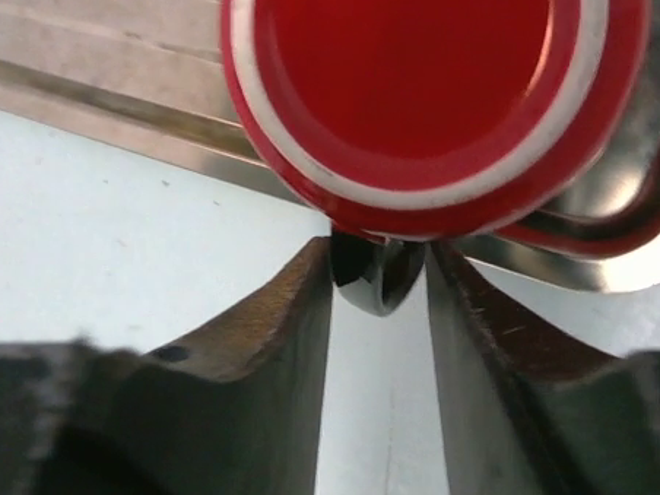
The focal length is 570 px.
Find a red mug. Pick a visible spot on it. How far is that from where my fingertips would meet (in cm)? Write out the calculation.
Where the fingertips would meet: at (378, 251), depth ≈ 14.9 cm
Red mug: at (437, 0), depth ≈ 11.6 cm
Forward = object depth − fingertip depth = 11.6 − 14.9 = -3.3 cm
Right of the fingertips ≈ 1.2 cm
Down from the fingertips ≈ -5.4 cm
Straight-line distance = √(forward² + right² + down²) = √((-3.3)² + 1.2² + (-5.4)²) = 6.4 cm
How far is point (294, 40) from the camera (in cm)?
12.2
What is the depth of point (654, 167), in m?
0.167
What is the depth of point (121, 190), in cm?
24.3
